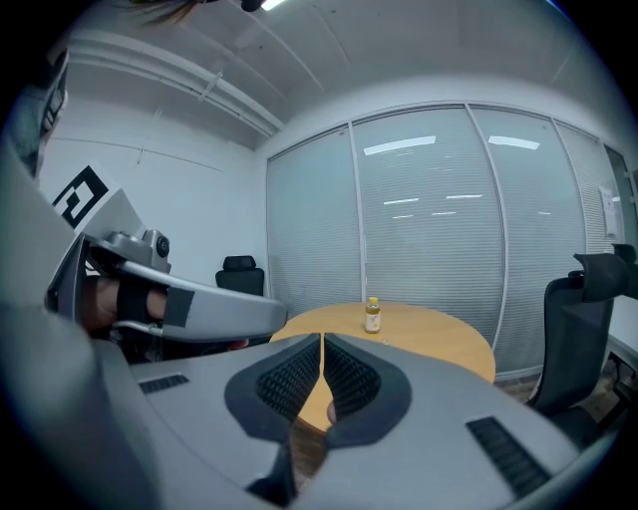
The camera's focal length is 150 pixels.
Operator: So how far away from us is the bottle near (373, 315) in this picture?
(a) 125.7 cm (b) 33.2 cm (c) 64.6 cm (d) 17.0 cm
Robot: c
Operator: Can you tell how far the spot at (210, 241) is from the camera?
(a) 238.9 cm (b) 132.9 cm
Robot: b
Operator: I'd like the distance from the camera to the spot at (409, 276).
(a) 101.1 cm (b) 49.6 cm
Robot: a
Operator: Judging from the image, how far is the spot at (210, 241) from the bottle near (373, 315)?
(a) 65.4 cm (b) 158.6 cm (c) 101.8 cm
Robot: b
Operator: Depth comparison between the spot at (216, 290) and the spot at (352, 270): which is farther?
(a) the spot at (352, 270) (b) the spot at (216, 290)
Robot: a
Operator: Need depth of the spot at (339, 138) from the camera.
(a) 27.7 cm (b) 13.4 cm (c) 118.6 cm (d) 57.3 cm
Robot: c
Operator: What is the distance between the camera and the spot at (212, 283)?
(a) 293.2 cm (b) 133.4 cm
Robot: b
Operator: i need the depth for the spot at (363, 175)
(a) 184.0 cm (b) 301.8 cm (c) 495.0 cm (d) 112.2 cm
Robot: d
